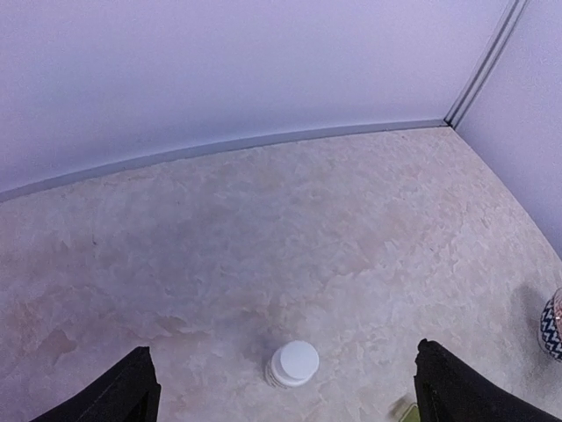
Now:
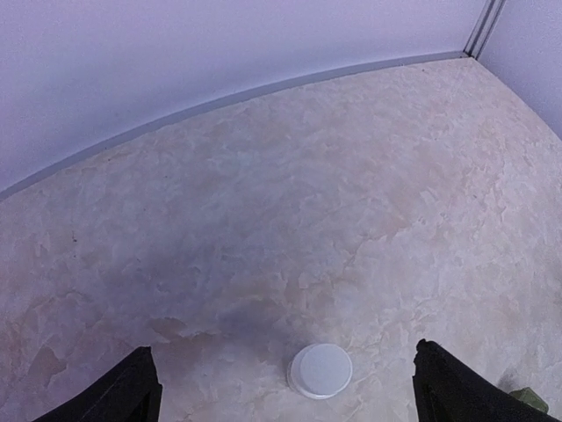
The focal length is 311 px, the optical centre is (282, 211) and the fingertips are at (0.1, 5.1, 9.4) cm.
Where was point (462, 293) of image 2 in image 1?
[411, 325]
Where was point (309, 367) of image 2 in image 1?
[288, 356]
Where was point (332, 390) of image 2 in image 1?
[305, 376]
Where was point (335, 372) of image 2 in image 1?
[308, 362]
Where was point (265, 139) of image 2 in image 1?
[263, 183]
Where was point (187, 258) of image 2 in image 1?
[192, 271]
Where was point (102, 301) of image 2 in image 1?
[115, 297]
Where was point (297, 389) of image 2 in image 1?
[274, 378]
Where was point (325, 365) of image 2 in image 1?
[299, 356]
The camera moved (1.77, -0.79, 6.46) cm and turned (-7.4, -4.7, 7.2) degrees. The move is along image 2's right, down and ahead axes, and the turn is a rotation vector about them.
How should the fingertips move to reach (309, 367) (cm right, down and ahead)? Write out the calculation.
Match in image 1: (288, 356)
Lens distortion: large, but it mostly cancels out here
Corrected for the turn = (288, 356) rotated by (7.4, 4.7, -7.2) degrees = (328, 307)
Shift in y = 307 − 367 = -60 px
Pixels from centre = 307 − 211 = 96 px
Depth = (focal length × move down − pixels from centre × move ahead) / shift = (311 × (-0.79) − 96 × 6.46) / (-60) = (-245.69 − 620.16) / (-60) = -865.85 / (-60) = 14.4 cm
Right of the camera ≈ 1.4 cm
Down from the camera ≈ 7.9 cm
Offset = (right, down, depth) − fingertips = (1.4, 7.9, 14.4) − (0.1, 5.1, 9.4) = (1.3, 2.8, 5.0) cm
Between the fingers? no
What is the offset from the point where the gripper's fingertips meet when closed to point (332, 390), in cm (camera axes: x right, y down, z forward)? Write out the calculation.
Match in image 1: (305, 376)
Lens distortion: large, but it mostly cancels out here
Corrected for the turn = (305, 376) rotated by (7.4, 4.7, -7.2) degrees = (346, 324)
Shift in y = 324 − 390 = -66 px
Pixels from centre = 324 − 211 = 113 px
Depth = (focal length × move down − pixels from centre × move ahead) / shift = (311 × (-0.79) − 113 × 6.46) / (-66) = (-245.69 − 729.98) / (-66) = -975.67 / (-66) = 14.8 cm
Right of the camera ≈ 2.7 cm
Down from the camera ≈ 9.7 cm
Offset = (right, down, depth) − fingertips = (2.7, 9.7, 14.8) − (0.1, 5.1, 9.4) = (2.6, 4.6, 5.4) cm
Between the fingers? no
